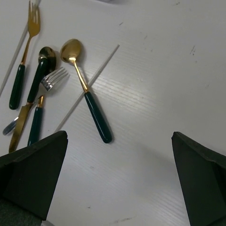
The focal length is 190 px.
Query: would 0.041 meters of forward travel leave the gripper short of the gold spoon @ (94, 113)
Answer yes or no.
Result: yes
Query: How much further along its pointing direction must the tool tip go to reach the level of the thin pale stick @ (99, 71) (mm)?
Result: It's 153 millimeters.
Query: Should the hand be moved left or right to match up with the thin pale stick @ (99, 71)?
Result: It's left for the thin pale stick @ (99, 71).
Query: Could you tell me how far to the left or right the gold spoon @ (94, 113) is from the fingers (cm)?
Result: Roughly 4.2 centimeters left.
